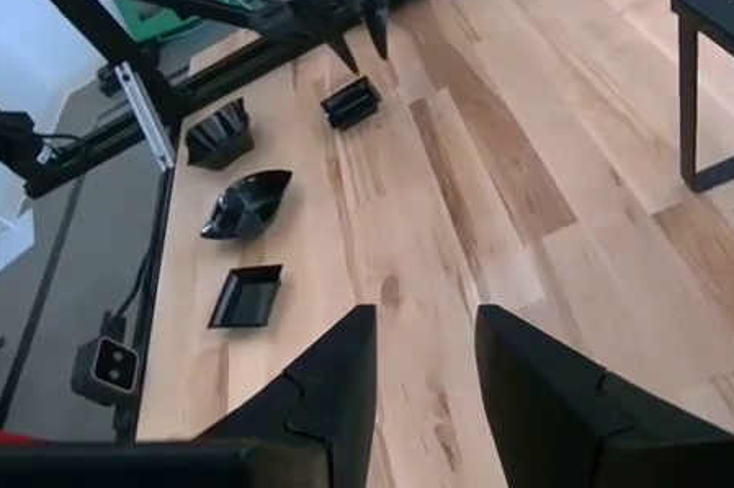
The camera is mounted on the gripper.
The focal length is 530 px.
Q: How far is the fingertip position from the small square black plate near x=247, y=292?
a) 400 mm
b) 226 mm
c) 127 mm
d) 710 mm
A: a)
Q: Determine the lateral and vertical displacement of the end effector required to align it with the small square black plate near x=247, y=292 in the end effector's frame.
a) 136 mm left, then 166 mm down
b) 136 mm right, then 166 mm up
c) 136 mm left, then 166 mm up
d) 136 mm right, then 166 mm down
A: a)
